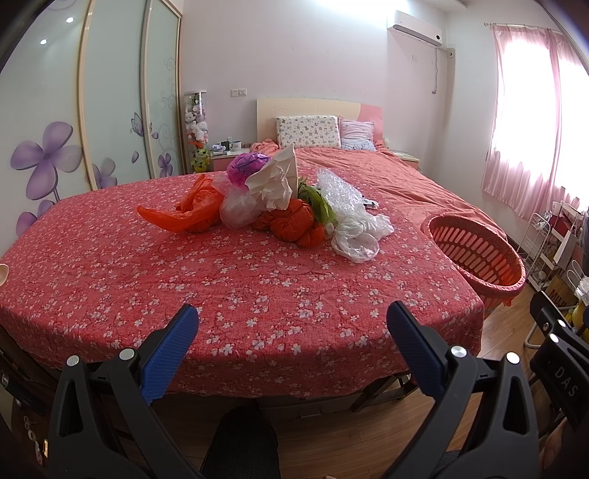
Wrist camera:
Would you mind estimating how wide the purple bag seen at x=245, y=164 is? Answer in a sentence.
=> To grasp the purple bag seen at x=245, y=164, the gripper must open about 6.2 centimeters.
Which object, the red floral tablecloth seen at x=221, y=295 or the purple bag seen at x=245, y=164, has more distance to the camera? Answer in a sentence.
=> Depth comparison of the red floral tablecloth seen at x=221, y=295 and the purple bag seen at x=245, y=164: the farther is the purple bag.
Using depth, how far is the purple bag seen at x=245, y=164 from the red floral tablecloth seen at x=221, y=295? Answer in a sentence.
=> The distance of the purple bag seen at x=245, y=164 from the red floral tablecloth seen at x=221, y=295 is about 19.7 centimeters.
